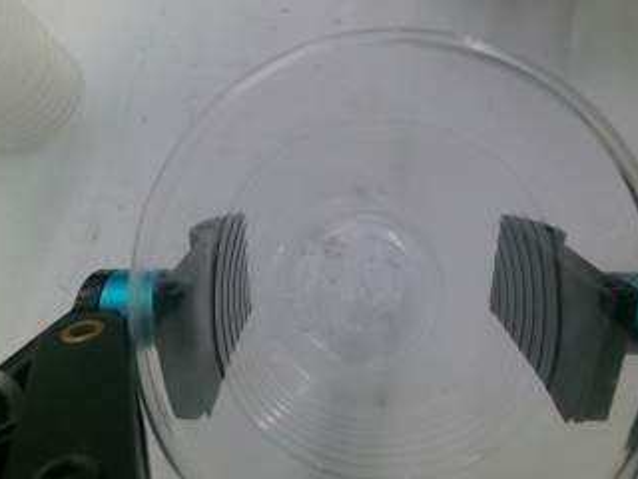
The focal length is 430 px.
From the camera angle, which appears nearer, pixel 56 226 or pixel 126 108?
pixel 56 226

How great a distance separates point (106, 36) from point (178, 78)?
0.193 feet

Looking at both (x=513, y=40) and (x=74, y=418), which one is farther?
(x=513, y=40)

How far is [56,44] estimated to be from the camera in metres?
0.243

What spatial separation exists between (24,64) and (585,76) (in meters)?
0.291

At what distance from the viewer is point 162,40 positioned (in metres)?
0.262

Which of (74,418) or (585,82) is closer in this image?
(74,418)

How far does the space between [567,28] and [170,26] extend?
23.5cm

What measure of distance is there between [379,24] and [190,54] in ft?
0.372

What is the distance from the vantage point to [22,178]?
9.36 inches

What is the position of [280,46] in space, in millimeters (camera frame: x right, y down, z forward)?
(-23, -113, 255)

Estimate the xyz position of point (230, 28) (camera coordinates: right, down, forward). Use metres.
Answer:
(-0.053, -0.127, 0.262)

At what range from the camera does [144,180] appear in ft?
0.762

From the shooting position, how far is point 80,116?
248mm

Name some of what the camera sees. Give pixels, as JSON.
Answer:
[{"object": "clear plastic cup", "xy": [389, 150]}]

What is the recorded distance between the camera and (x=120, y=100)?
0.821ft

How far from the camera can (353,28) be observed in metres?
0.254

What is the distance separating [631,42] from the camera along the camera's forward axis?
0.238 metres
